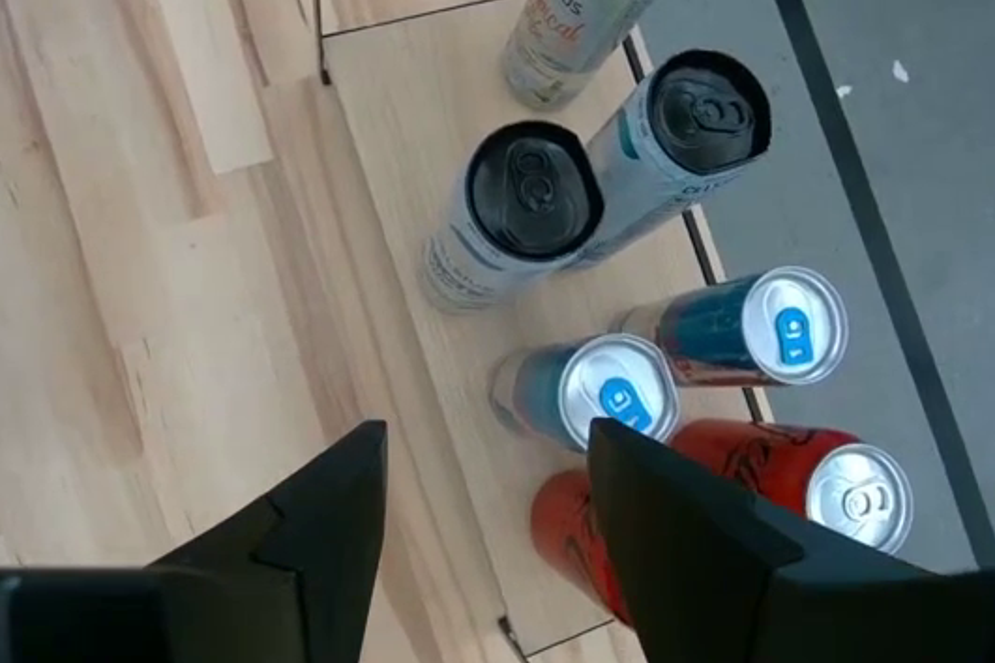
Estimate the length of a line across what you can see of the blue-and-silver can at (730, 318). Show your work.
Real size ~ 4.9 cm
Edges: (721, 283), (748, 384)
Size in the image = sqrt((748 - 721)**2 + (384 - 283)**2) = 105 px
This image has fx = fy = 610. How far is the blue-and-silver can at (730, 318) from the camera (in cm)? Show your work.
Distance from the camera = focal length * real size / size in the image = 610 * 4.9 / 105 = 28.5 cm
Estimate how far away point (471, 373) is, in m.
0.38
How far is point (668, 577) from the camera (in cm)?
7.9
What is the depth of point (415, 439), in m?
0.41
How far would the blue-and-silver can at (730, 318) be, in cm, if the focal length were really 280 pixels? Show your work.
Distance from the camera = focal length * real size / size in the image = 280 * 4.9 / 105 = 13.1 cm
